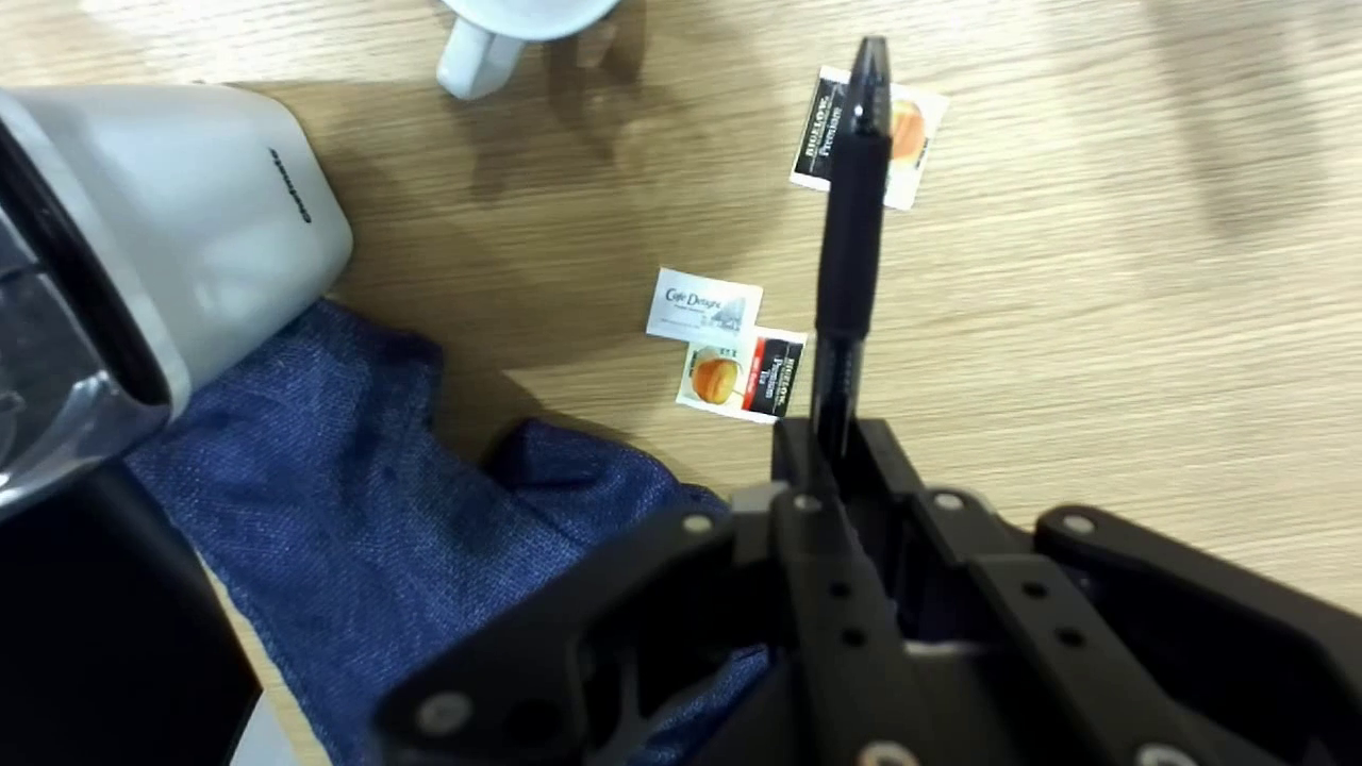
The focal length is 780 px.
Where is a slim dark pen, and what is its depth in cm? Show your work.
Location: (848, 264)
Edge pixels: (822, 247), (878, 253)
Span in pixels = √((878 - 822)² + (253 - 247)²) = 56 px
True span ≈ 1.0 cm
Depth = focal length × true span / span in pixels = 780 × 1.0 / 56 = 13.9 cm
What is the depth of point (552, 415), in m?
0.461
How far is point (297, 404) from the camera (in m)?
0.463
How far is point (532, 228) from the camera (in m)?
0.417
